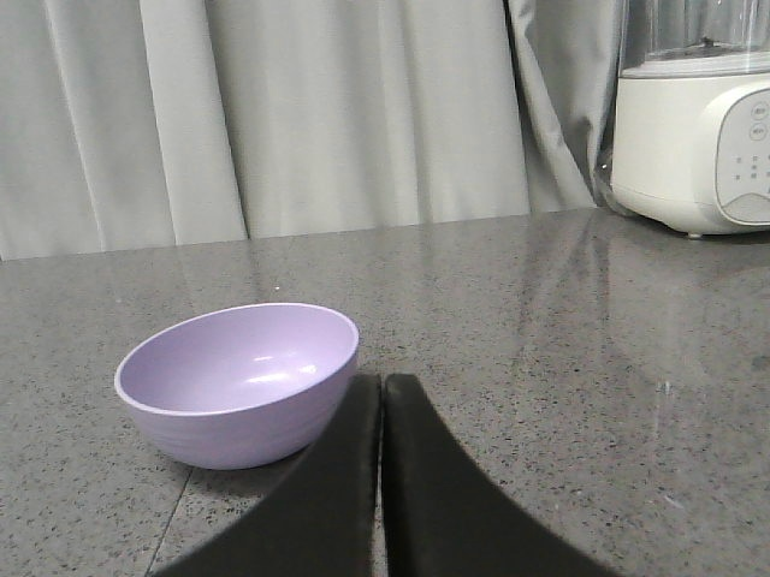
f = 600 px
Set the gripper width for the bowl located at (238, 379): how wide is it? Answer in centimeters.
11.5 centimeters
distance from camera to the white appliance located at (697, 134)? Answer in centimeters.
58.2 centimeters
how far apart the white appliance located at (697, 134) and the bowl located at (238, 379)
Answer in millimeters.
485 millimeters
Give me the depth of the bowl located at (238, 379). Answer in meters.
0.387 meters
